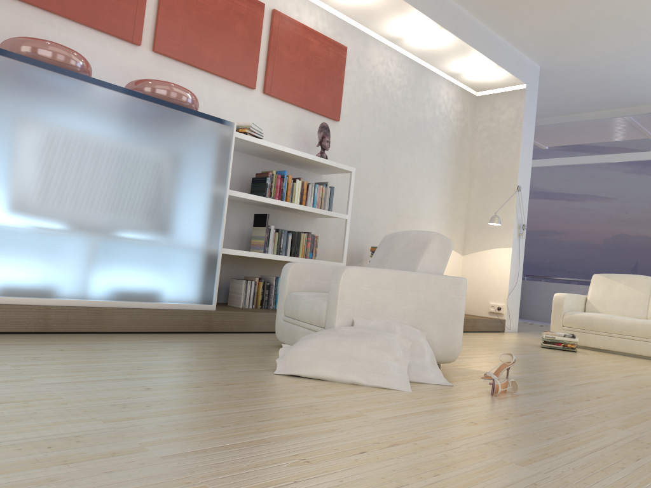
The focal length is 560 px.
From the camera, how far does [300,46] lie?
546 centimetres

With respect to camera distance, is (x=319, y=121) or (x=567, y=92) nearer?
(x=319, y=121)

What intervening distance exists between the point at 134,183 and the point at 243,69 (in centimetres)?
185

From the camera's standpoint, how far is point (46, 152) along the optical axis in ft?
10.7

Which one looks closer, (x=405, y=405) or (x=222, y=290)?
(x=405, y=405)

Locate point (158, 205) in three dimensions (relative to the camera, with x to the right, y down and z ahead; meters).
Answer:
(-1.12, -0.26, 3.77)

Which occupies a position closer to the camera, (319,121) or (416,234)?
(416,234)

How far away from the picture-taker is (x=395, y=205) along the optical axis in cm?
666

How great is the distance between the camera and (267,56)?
5.21 meters

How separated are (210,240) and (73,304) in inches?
40.8

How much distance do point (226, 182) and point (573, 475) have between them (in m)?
3.10

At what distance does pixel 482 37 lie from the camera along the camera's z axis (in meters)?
6.55

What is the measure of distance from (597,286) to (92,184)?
5551 millimetres

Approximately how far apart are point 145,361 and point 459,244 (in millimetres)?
5623

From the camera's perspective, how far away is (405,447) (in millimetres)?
1780

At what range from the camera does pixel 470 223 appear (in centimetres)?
770

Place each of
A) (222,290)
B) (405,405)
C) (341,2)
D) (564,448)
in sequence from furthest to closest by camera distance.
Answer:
(341,2) > (222,290) > (405,405) > (564,448)

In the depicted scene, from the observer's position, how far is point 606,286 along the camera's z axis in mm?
6427

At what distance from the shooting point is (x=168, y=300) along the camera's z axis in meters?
3.85

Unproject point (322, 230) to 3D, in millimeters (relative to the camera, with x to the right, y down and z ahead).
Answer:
(-36, -141, 5810)

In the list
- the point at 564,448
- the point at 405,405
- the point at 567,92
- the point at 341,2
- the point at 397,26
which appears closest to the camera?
the point at 564,448

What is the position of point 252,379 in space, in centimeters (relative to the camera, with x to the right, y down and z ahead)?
(-33, 62, 258)

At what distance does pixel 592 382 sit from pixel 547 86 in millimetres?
5895
